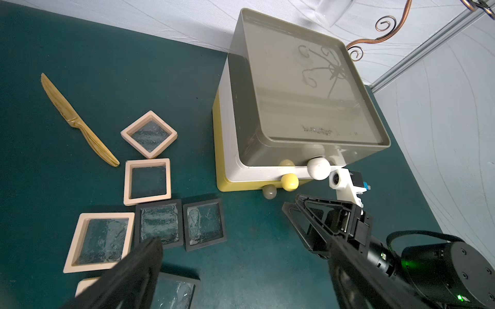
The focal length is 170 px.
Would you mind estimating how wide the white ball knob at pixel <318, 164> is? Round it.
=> 3 cm
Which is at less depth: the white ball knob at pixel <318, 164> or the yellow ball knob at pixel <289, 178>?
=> the white ball knob
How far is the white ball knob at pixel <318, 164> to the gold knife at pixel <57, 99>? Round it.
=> 45 cm
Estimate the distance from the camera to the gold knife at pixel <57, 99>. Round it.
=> 31 cm
